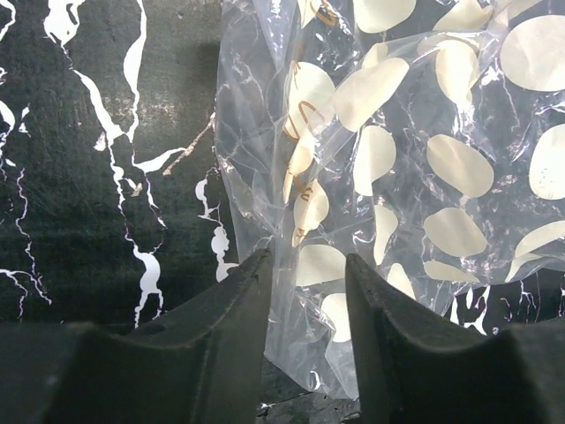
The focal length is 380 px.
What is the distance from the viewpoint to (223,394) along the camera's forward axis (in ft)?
0.249

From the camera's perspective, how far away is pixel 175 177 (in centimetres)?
17.6

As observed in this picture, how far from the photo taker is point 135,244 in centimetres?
17.1

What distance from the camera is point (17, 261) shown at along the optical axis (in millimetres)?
155

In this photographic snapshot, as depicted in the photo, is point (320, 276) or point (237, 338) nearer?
point (237, 338)

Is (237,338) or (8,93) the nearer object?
(237,338)

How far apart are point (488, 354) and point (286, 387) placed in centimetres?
19.1

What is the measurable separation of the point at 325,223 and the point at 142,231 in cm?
8.0

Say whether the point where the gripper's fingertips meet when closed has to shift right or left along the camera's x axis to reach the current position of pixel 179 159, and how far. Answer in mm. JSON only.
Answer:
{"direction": "left", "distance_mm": 56}

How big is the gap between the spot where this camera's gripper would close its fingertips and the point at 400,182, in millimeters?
51

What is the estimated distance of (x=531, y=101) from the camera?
12.3cm

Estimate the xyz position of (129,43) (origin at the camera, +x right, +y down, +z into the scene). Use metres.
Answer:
(-0.064, -0.070, 0.165)

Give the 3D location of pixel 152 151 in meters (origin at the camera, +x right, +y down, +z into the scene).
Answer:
(-0.056, -0.026, 0.171)

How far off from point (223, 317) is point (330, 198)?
8.1cm

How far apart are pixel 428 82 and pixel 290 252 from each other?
0.285 feet

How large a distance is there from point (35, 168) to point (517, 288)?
315 millimetres

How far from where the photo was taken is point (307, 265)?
0.556 ft

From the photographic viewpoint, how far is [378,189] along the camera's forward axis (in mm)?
156

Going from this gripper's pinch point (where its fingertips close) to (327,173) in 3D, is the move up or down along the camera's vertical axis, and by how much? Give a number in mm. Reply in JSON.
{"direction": "up", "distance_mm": 34}

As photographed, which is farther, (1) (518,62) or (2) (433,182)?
(2) (433,182)

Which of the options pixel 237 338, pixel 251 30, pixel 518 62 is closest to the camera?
pixel 237 338

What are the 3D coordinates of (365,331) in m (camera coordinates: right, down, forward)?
(0.021, 0.030, 0.094)

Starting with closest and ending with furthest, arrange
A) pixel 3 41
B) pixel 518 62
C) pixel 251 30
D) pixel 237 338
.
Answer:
pixel 237 338
pixel 518 62
pixel 3 41
pixel 251 30

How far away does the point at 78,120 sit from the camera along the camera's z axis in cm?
16.0

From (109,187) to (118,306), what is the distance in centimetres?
5.2

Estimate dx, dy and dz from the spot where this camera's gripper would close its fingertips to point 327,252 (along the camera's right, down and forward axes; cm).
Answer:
(1.0, -0.1, 1.8)

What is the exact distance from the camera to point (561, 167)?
0.424 ft
